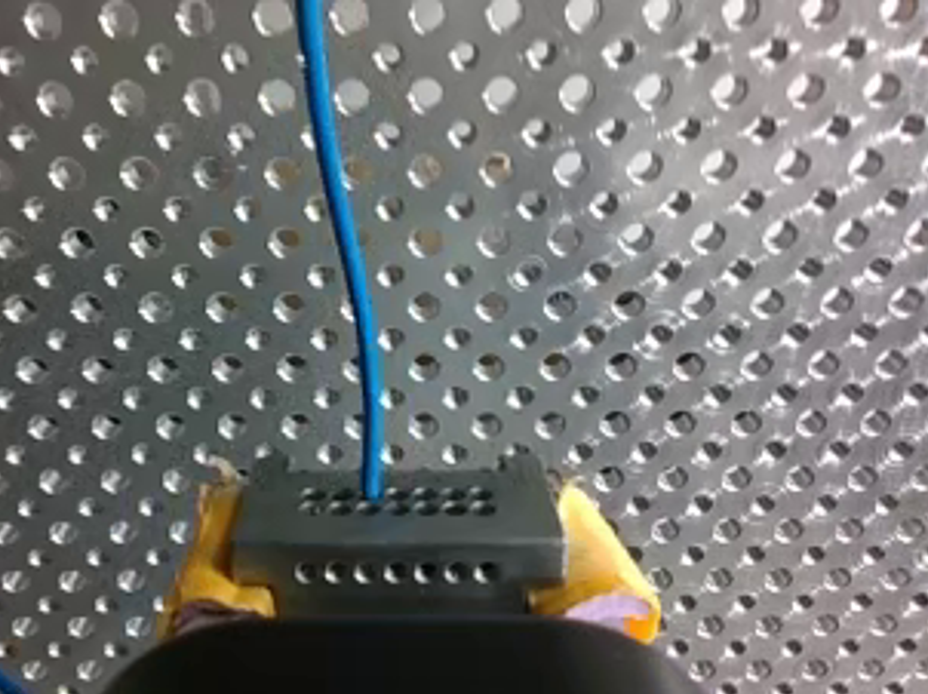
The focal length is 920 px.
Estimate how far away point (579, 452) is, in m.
0.30
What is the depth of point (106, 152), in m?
0.26
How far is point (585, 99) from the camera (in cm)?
24.9
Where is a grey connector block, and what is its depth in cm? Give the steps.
Location: (444, 548)
Endpoints: (235, 535), (560, 535)
Span in pixels = 560 − 235 = 325 px
True span ≈ 4.1 cm
Depth = focal length × true span / span in pixels = 920 × 4.1 / 325 = 11.6 cm
